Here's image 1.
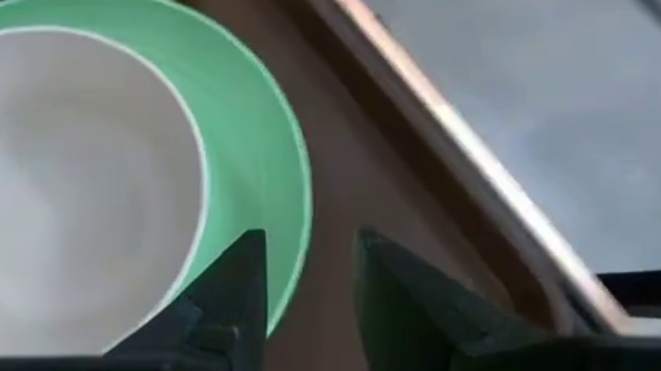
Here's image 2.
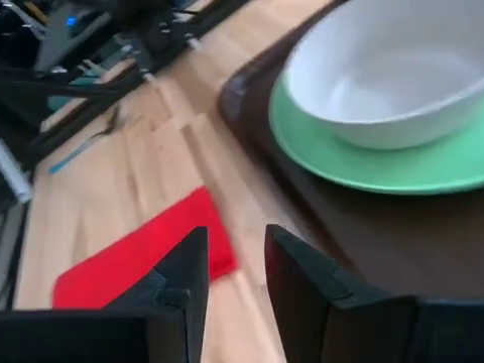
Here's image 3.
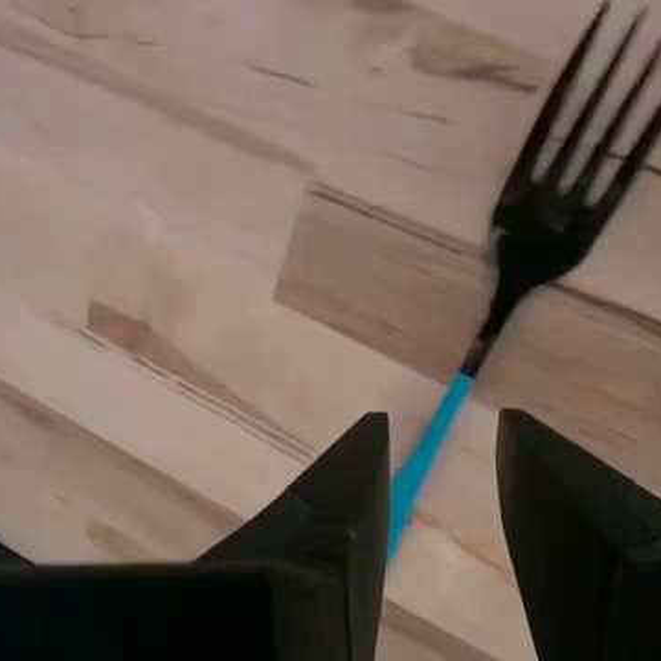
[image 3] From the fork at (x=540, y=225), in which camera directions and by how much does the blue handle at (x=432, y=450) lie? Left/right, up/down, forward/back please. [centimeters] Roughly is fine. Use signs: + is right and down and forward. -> [-2, 6, 3]
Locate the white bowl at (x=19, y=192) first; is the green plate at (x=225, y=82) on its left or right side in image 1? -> right
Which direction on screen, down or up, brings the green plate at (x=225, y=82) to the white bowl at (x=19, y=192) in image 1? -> down
